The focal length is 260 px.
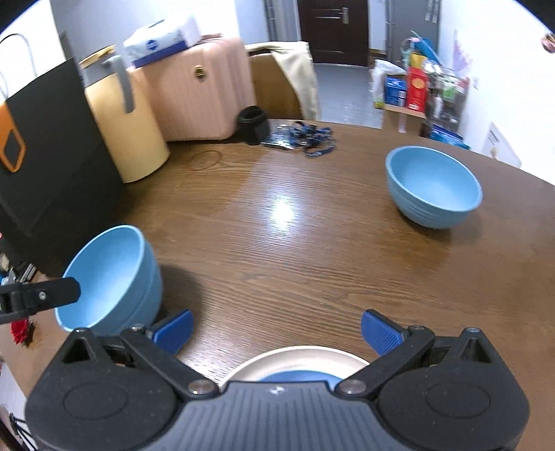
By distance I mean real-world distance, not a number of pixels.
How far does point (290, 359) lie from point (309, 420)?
209 millimetres

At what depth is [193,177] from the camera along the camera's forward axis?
0.49m

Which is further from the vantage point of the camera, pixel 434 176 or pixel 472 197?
pixel 434 176

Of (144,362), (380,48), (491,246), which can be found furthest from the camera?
(380,48)

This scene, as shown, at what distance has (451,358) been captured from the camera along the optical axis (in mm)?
61

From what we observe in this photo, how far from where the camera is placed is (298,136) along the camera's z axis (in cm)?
50.9

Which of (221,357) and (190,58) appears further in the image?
(190,58)

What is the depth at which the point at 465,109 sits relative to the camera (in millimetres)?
1319

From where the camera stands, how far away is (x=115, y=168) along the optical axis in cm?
47.0

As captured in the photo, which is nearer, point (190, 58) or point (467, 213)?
point (467, 213)

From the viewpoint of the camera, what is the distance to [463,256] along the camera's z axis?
308mm

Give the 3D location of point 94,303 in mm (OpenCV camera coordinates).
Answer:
(-256, 73, 287)

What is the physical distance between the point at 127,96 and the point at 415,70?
1.91m

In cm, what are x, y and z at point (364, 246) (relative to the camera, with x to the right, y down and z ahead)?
(11.8, -0.7, 34.1)

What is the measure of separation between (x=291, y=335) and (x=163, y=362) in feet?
0.75

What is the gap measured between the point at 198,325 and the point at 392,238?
287mm

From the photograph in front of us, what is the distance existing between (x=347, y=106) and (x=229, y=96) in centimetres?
244.9

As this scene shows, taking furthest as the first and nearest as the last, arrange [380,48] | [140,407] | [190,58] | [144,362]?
[380,48]
[190,58]
[144,362]
[140,407]

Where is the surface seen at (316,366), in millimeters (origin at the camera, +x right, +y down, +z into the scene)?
(38, 115, 239)

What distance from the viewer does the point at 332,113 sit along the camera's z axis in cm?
229.7

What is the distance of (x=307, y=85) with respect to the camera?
0.62m

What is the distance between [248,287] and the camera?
32.3 centimetres

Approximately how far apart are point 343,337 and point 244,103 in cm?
52.6
